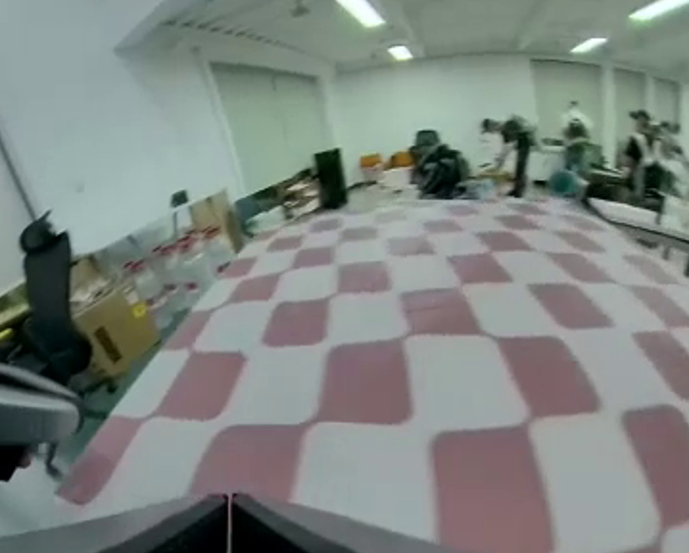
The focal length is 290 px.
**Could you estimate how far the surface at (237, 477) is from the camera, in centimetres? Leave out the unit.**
13.1

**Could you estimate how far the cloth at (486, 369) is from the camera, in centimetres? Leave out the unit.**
21.1

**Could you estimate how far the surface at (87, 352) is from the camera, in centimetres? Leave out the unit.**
100.4

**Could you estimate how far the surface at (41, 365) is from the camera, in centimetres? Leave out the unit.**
71.3

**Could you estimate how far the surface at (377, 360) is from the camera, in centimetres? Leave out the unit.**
22.6

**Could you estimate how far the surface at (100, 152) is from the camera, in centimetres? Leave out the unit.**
189.8

